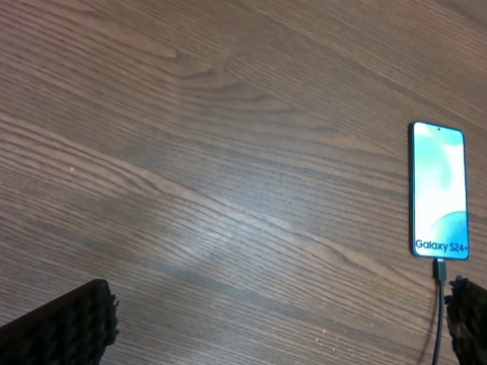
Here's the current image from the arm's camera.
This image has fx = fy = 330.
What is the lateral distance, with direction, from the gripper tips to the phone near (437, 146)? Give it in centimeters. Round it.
20 cm right
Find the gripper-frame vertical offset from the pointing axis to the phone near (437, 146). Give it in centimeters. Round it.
6 cm down
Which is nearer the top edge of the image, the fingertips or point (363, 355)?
the fingertips
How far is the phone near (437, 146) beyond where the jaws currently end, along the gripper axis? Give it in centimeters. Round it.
about 30 cm
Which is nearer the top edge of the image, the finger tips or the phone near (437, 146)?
the phone near (437, 146)
